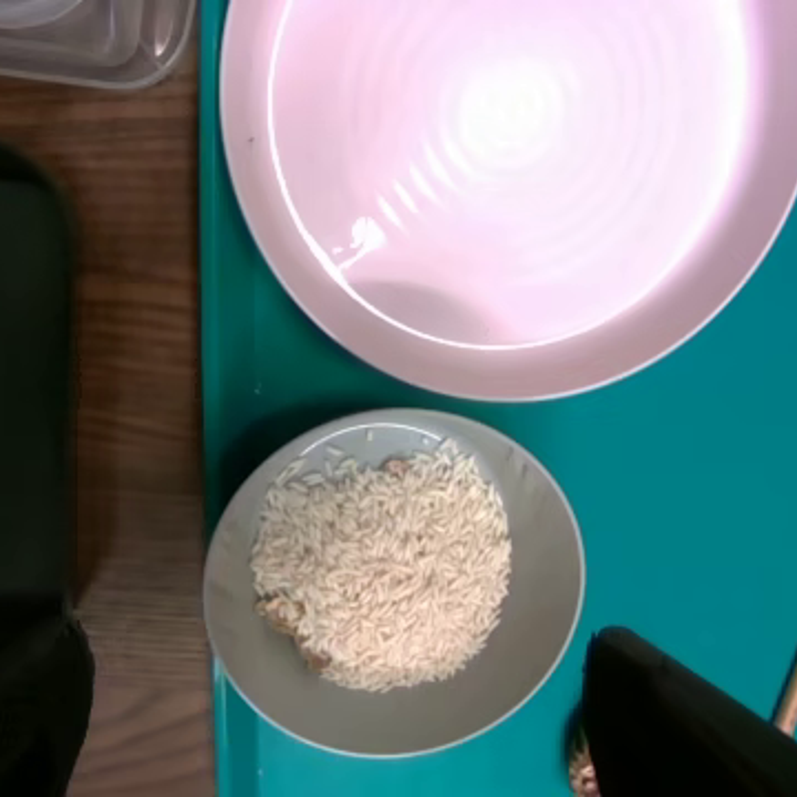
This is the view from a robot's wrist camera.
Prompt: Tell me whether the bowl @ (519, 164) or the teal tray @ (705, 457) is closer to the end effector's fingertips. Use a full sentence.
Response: The hand is nearer to either the bowl @ (519, 164) or the teal tray, and that one is the bowl.

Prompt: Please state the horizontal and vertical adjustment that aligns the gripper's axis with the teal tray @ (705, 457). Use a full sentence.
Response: The in-plane displacement from the gripper axis to the teal tray @ (705, 457) amounts to 14.0 cm to the right and 6.8 cm down.

